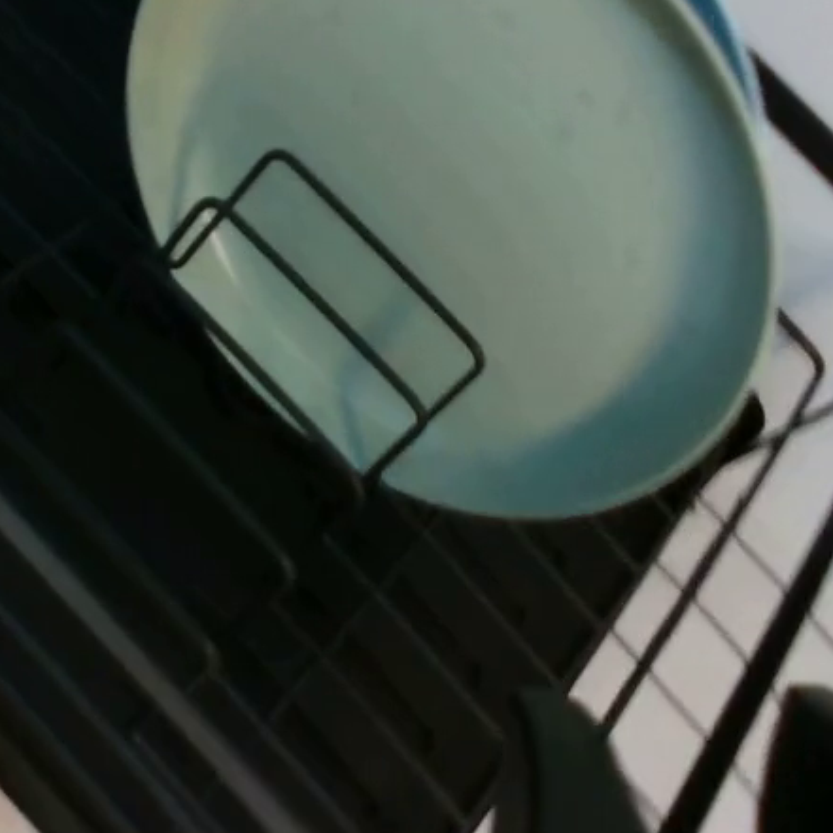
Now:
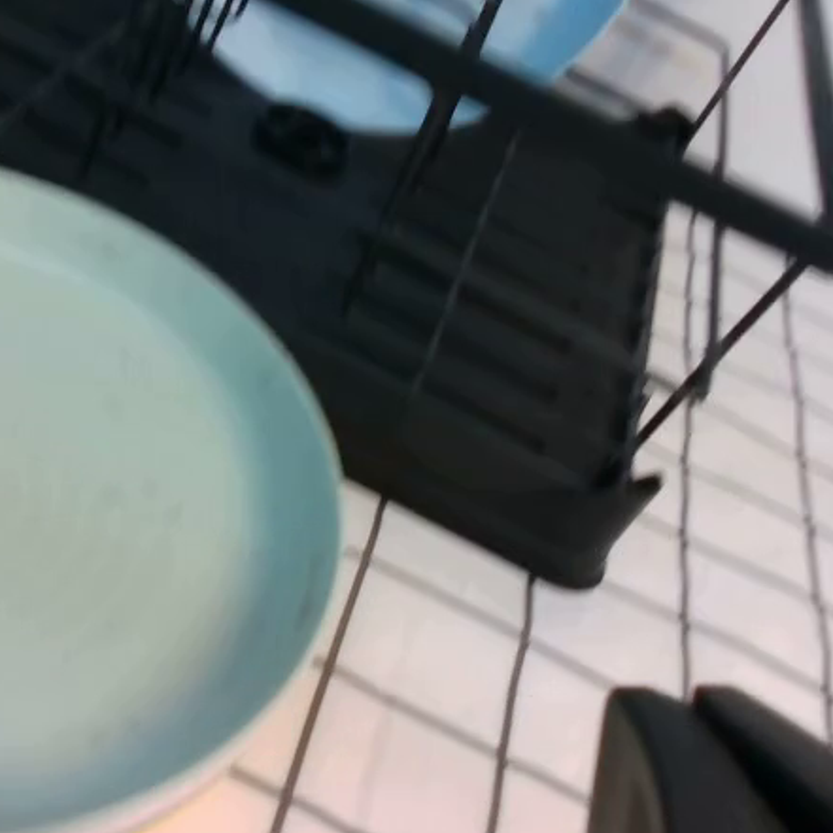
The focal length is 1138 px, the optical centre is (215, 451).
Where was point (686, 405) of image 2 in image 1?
hidden
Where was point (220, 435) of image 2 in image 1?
out of view
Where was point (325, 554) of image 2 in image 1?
out of view
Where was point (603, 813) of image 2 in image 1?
on the gripper
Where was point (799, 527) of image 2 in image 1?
out of view
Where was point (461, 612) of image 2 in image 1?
out of view
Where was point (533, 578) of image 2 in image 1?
out of view
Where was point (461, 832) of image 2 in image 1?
out of view
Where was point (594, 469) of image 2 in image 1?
out of view
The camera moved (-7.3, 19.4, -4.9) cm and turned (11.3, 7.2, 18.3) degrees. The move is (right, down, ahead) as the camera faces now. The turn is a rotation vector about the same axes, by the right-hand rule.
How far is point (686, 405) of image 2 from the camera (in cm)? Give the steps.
Same point in image 1: hidden, so can't triangulate
Depth by eye ≈ 42.4 cm
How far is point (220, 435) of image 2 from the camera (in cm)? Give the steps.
Same point in image 1: out of view, so can't triangulate
Depth by eye ≈ 28.4 cm
